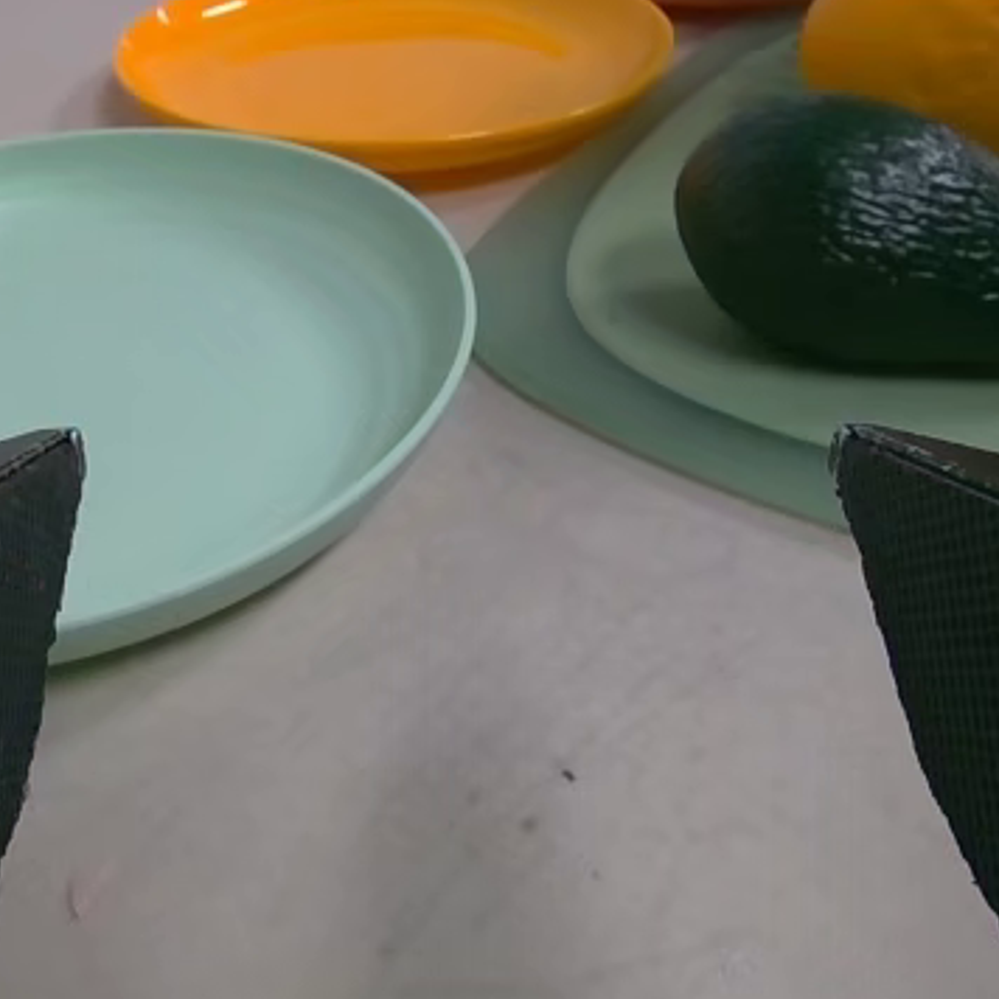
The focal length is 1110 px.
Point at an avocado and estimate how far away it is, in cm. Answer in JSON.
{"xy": [848, 225], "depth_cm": 21.7}
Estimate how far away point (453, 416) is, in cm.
23.7
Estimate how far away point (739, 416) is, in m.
0.224
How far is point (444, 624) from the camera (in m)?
0.191
